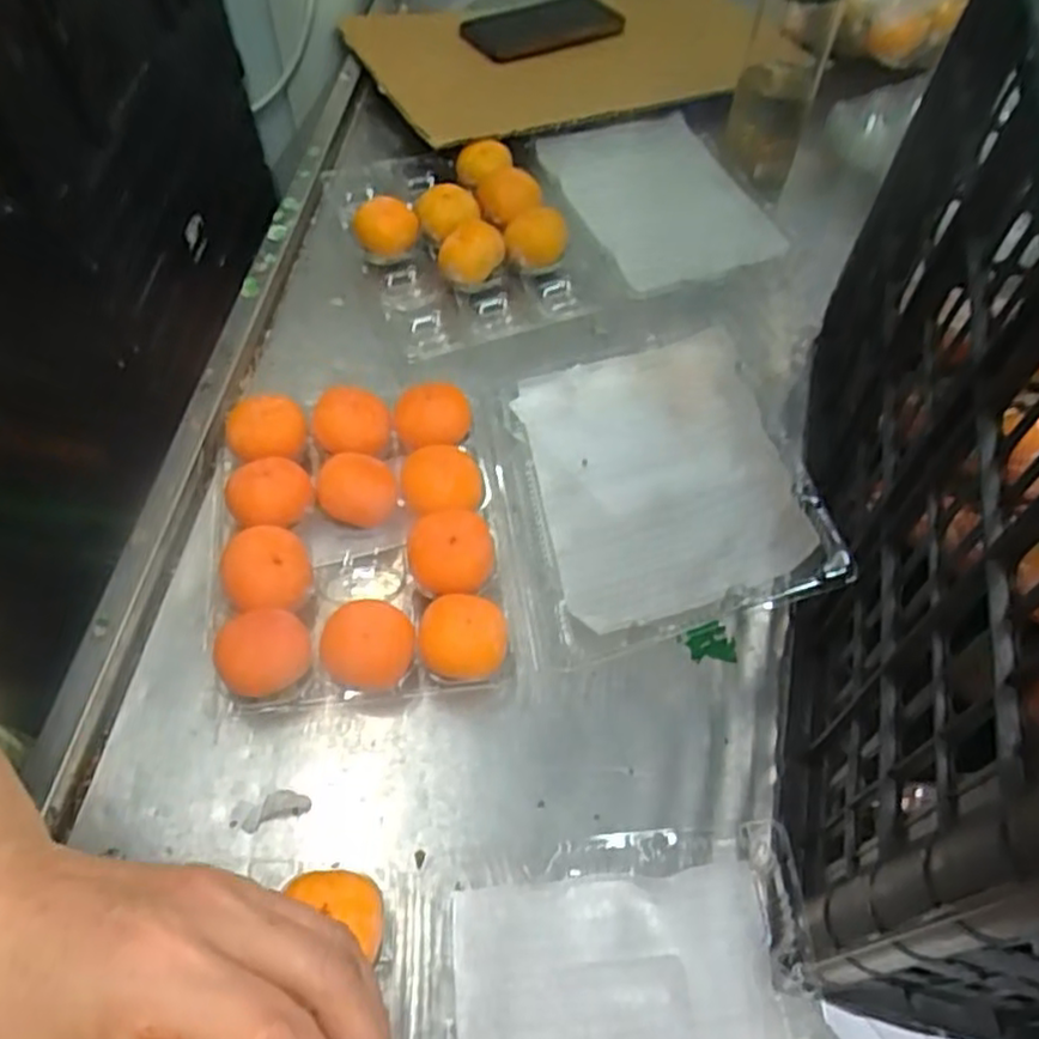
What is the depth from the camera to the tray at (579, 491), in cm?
51.1
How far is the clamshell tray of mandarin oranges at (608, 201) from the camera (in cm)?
69.4
